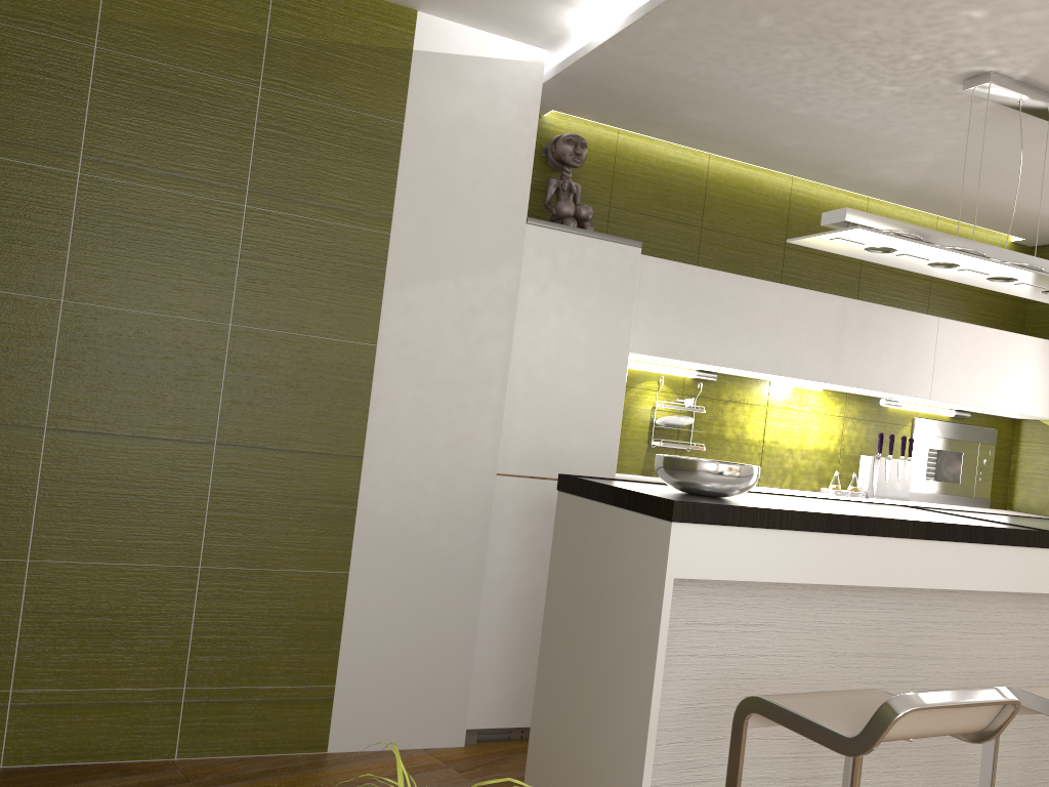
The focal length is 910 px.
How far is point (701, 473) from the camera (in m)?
2.683
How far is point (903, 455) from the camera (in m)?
4.845
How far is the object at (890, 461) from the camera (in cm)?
481.5
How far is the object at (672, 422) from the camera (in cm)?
433.5
